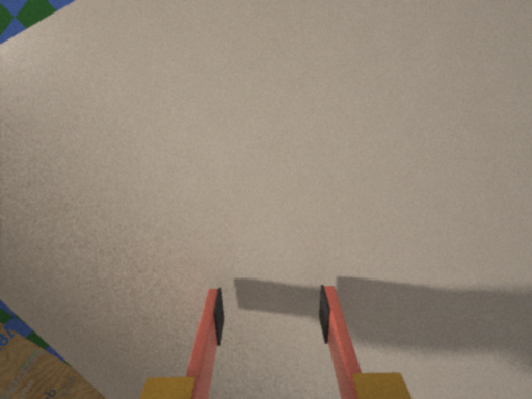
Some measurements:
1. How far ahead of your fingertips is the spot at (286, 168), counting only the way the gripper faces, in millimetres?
5 mm.
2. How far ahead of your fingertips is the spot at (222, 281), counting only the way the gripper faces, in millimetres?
8 mm.
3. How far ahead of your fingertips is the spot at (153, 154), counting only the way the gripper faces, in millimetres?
6 mm.
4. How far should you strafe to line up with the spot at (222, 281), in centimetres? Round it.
Left: 2 cm.
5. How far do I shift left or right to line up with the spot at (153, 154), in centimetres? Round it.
Left: 4 cm.
